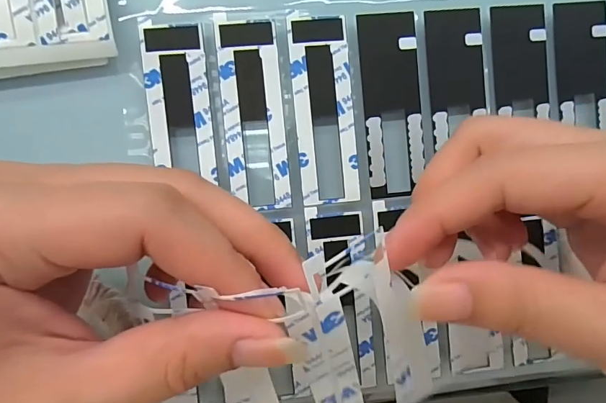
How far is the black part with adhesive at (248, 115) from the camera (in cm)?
18.7
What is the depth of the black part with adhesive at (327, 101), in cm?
19.1
